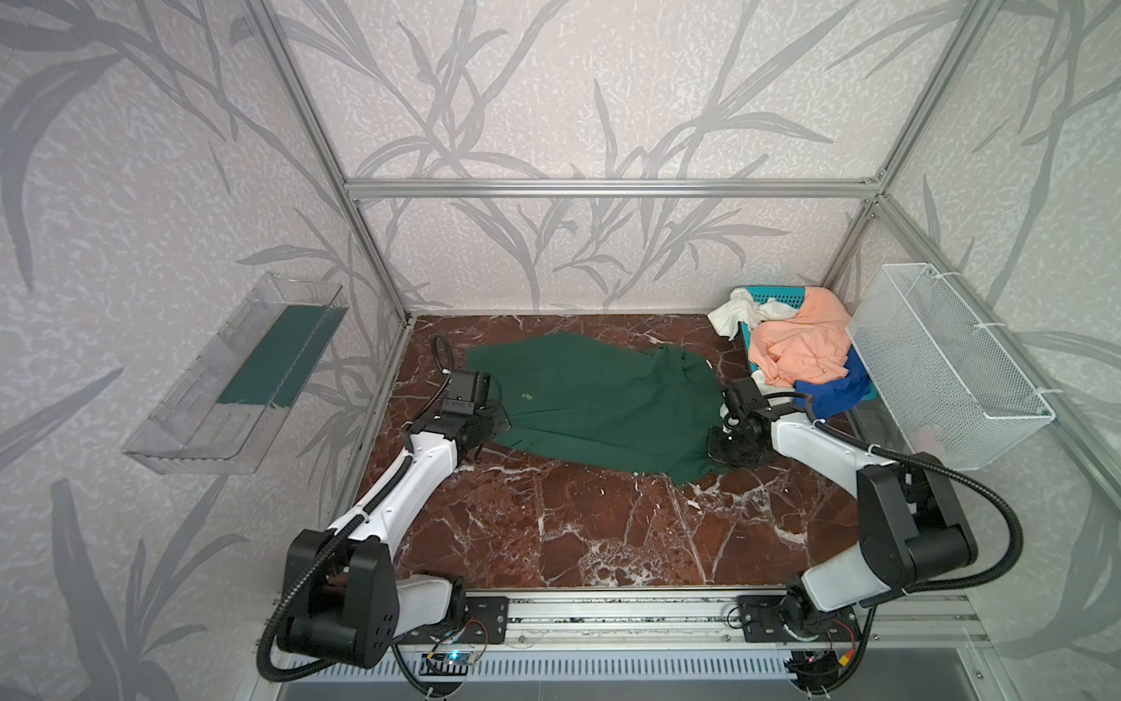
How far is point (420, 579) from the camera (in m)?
0.602
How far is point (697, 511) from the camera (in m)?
0.883
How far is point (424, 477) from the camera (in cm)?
53.2
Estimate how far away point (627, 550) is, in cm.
82.9
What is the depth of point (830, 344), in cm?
103.2
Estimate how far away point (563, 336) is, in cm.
120.0
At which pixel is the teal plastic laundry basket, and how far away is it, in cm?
(793, 297), 117.3 cm
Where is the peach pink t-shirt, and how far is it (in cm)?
(810, 346), 103.5 cm
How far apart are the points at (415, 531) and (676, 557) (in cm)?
51.4
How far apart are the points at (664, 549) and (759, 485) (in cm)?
25.4
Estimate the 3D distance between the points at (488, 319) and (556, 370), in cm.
28.4
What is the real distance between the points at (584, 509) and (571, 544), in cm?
7.4
